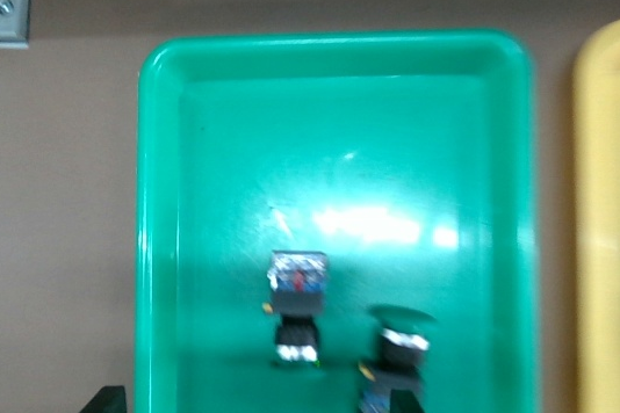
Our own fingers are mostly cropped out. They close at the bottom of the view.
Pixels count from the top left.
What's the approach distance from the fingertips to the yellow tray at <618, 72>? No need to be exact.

15 cm

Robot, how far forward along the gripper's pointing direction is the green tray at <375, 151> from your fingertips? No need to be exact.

16 cm

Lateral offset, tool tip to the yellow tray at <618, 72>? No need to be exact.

right: 23 cm

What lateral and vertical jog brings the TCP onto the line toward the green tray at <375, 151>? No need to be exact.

right: 7 cm / up: 10 cm

